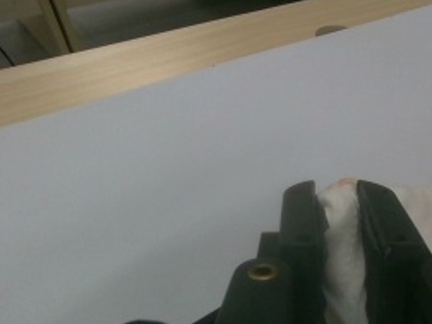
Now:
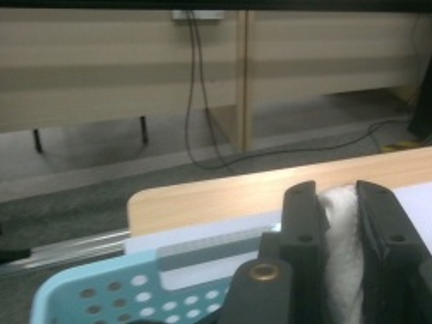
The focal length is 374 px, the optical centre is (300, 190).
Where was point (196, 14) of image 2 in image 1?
out of view
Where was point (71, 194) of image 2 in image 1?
out of view
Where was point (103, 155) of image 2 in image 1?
out of view
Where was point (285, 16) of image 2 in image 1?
out of view
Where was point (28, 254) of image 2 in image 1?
out of view
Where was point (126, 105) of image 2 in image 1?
out of view
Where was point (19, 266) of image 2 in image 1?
out of view
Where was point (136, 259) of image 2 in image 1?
out of view
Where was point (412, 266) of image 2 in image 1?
on the gripper
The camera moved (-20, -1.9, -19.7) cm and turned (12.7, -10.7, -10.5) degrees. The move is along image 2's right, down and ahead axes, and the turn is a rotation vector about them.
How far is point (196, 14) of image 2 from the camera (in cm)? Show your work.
Match in image 1: out of view, so can't triangulate
Depth ≈ 121.0 cm
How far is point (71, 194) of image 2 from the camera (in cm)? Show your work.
Match in image 1: out of view, so can't triangulate
Depth ≈ 131.0 cm
